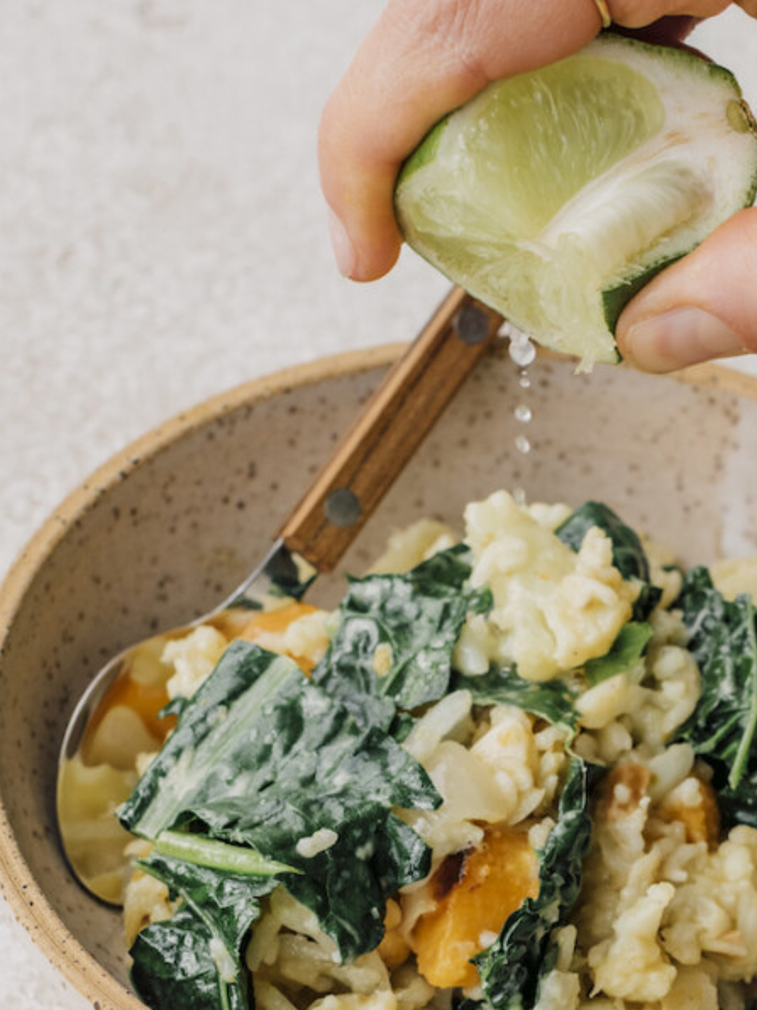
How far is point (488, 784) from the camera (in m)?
0.678
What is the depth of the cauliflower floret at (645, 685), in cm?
70.6
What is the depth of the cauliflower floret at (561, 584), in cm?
69.1
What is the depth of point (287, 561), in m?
0.723
